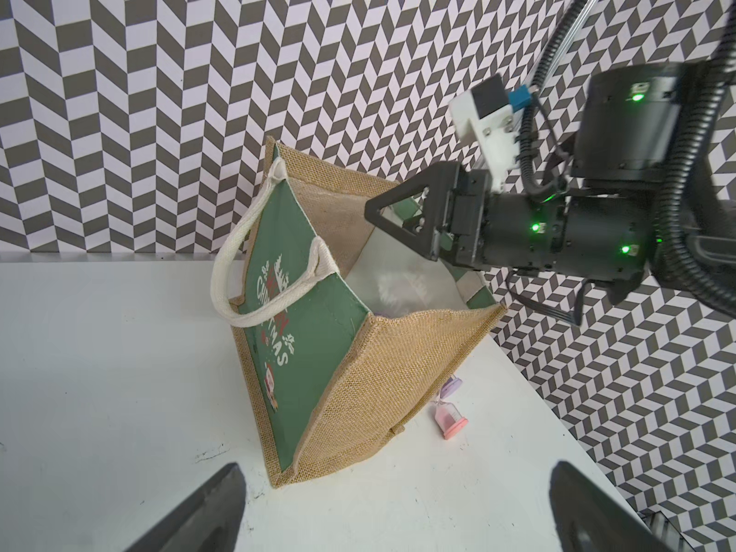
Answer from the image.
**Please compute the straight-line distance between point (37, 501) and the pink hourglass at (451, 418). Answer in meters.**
0.432m

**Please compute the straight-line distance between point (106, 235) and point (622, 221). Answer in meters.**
0.553m

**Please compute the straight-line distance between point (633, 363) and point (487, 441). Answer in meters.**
0.330m

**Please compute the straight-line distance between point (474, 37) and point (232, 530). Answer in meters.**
0.679m

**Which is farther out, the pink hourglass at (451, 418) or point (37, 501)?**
the pink hourglass at (451, 418)

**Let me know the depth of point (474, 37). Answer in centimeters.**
54.0cm

